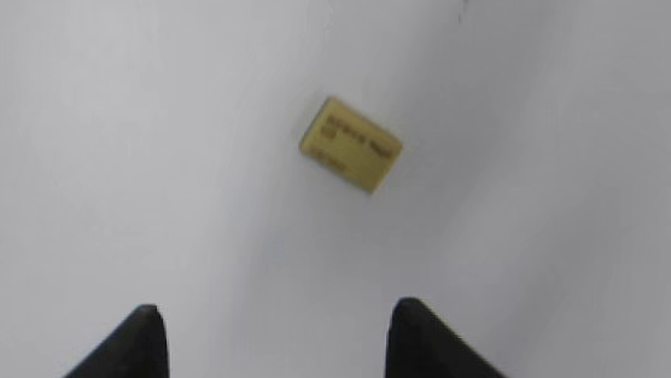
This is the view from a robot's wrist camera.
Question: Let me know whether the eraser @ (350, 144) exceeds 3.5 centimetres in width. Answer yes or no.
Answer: No

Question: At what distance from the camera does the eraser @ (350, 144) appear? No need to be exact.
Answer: 21 centimetres

